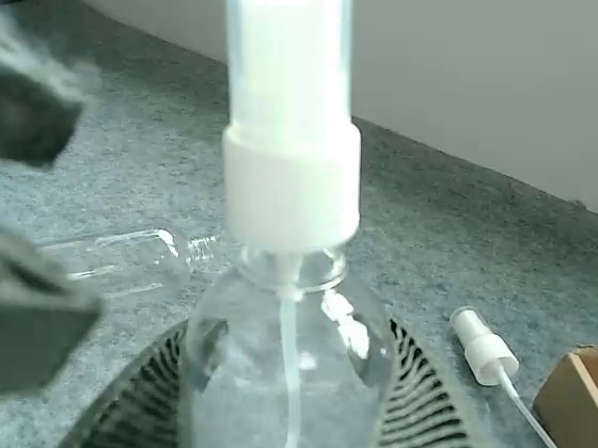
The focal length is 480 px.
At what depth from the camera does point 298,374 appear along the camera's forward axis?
76mm

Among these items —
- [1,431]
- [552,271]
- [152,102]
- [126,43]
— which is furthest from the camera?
[126,43]

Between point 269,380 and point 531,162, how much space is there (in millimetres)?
426

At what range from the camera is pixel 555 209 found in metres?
0.416

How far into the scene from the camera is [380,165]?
436 mm

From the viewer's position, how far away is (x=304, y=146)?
67mm

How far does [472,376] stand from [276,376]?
0.714ft

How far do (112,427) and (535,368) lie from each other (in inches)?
10.24

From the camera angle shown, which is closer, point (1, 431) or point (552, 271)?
point (1, 431)

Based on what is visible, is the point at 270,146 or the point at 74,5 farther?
the point at 74,5

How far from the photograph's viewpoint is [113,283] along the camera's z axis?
278 millimetres

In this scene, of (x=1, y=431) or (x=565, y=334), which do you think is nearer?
(x=1, y=431)

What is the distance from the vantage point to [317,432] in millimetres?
78

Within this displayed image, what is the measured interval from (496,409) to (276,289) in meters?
0.216

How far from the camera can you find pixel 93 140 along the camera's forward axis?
39.9cm

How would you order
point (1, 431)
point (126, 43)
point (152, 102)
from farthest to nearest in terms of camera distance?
point (126, 43) → point (152, 102) → point (1, 431)

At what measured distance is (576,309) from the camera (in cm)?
31.8

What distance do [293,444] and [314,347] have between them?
0.016m

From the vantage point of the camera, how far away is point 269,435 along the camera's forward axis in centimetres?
7.7

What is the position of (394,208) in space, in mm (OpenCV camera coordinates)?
(76, -12, 383)

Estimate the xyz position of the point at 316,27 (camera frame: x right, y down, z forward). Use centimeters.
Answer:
(0.2, -2.5, 6.2)

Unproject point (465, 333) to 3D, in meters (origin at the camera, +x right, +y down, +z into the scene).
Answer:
(0.093, 0.061, 0.268)

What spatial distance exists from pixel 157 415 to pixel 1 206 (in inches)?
11.56
